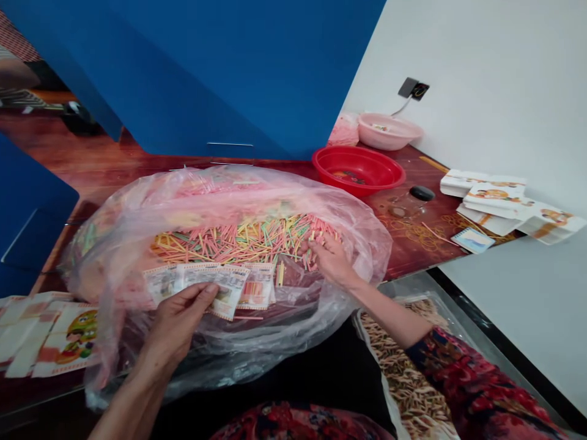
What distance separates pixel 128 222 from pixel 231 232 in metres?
0.177

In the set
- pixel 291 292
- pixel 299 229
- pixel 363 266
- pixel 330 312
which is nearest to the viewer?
pixel 330 312

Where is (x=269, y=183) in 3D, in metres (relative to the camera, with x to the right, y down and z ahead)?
(-0.061, -0.122, 0.484)

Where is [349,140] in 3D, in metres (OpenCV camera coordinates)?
(0.236, -0.445, 0.794)

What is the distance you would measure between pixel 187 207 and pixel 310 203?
261 mm

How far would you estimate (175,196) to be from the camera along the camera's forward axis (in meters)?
0.404

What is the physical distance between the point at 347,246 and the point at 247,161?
0.532 metres

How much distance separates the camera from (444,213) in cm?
65.2

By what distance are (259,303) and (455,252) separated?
0.563 metres

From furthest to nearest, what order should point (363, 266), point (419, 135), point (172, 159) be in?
point (419, 135)
point (172, 159)
point (363, 266)

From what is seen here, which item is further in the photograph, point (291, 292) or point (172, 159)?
point (172, 159)

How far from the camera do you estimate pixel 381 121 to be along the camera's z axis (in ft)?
3.352

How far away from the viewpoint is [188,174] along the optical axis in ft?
1.502

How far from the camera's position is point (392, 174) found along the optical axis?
0.662 metres

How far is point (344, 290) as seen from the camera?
32.5 centimetres

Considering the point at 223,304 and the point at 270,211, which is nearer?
the point at 223,304

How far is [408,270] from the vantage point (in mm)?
473

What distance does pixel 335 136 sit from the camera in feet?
2.467

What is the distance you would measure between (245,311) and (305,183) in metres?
0.392

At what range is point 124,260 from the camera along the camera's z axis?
30.5 centimetres

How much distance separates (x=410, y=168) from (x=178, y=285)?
1032mm

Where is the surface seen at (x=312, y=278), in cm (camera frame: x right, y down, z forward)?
(4.2, 16.7, 41.3)

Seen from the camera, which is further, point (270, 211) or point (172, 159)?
point (172, 159)
